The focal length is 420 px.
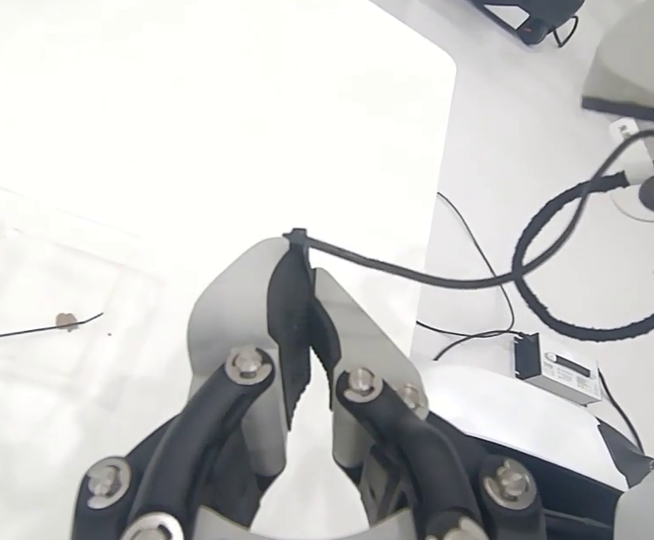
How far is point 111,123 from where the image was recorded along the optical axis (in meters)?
0.328

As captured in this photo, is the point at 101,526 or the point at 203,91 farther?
the point at 203,91

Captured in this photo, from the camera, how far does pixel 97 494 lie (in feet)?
0.219

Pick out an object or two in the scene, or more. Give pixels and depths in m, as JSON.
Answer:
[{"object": "bench", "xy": [89, 27], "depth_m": 0.357}, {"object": "thin black strip", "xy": [18, 333], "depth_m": 0.237}]

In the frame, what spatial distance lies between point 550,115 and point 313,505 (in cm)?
242.4

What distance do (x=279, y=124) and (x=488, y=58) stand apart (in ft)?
7.106

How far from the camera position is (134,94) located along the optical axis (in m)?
0.350

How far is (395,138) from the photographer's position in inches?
18.84

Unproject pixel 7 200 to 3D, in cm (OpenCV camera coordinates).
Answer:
(-21.7, -4.7, 26.6)

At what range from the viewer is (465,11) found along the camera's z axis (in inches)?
89.53

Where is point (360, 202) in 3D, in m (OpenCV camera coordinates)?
(0.033, -0.066, 0.410)

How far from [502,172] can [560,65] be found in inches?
47.72

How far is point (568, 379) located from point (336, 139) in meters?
1.125

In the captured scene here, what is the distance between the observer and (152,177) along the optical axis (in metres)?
0.324

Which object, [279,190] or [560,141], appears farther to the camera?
[560,141]

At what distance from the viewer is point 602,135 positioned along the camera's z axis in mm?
2315

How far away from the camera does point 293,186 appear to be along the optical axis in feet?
1.255

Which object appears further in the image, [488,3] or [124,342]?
[488,3]
